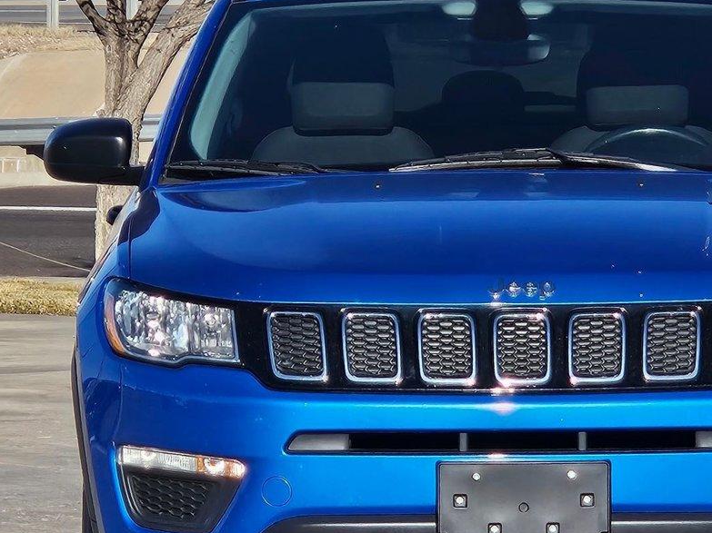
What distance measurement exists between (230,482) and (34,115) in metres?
29.6

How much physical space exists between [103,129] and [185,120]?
0.29 meters

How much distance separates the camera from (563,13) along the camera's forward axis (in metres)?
6.08

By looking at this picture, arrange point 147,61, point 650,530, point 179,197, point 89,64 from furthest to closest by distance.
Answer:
point 89,64 → point 147,61 → point 179,197 → point 650,530

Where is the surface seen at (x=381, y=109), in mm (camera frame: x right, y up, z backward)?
(64, 394, -5799)

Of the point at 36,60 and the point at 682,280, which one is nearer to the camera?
the point at 682,280

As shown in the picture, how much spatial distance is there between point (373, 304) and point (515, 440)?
1.27 ft

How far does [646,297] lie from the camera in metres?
4.46

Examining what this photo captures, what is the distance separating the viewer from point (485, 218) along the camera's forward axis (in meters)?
4.84

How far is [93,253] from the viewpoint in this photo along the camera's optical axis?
1982 cm

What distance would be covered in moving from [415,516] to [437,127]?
1.63 m

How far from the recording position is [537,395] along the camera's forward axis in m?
4.41

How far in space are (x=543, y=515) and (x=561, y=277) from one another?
18.9 inches

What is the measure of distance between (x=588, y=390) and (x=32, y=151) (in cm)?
2518

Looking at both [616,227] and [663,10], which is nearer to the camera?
[616,227]

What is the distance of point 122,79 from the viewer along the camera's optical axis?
16.9 meters

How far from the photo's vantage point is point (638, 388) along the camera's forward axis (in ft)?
14.5

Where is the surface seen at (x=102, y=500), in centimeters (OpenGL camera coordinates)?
(-51, -47, -469)

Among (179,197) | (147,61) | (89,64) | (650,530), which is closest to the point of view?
(650,530)

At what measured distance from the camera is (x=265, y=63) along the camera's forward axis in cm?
600

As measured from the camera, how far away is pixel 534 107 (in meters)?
5.87

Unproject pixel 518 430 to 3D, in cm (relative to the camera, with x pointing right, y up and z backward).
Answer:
(31, -31, -438)
